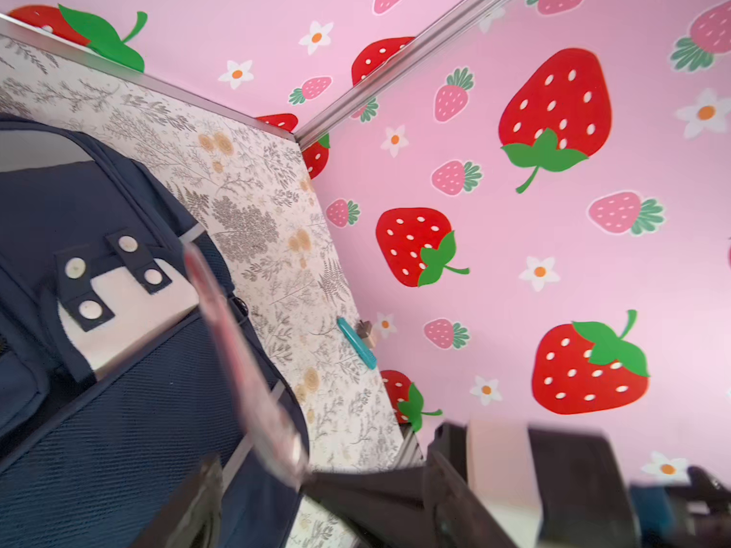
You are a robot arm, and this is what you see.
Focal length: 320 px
Is it the case that pixel <164, 275> lies farther from the camera than pixel <35, 204>? Return a boolean.
=> True
Depth to pixel <645, 193>, please. Measure in m. A rough figure will do.
=> About 0.60 meters.
distance camera pixel <162, 394>
Measure in m. A rough figure will do.
=> About 0.22 meters.
